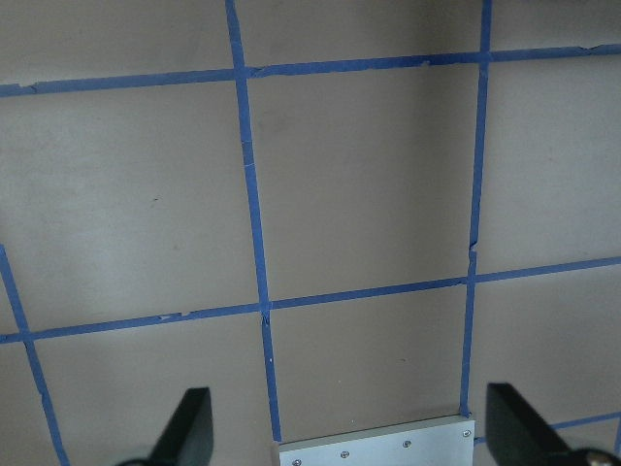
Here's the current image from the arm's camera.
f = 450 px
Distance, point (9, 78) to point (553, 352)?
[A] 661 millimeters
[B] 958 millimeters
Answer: [A]
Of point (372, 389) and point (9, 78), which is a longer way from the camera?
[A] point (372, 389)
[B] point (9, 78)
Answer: [A]
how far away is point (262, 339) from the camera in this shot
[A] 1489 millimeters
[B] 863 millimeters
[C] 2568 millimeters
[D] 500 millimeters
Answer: [D]
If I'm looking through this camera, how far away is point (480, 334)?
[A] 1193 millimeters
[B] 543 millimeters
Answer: [B]
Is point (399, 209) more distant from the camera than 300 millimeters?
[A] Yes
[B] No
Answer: [A]
